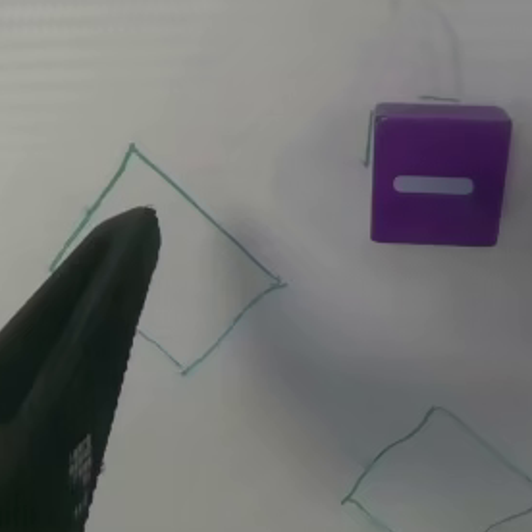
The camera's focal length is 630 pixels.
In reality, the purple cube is 1 in wide.
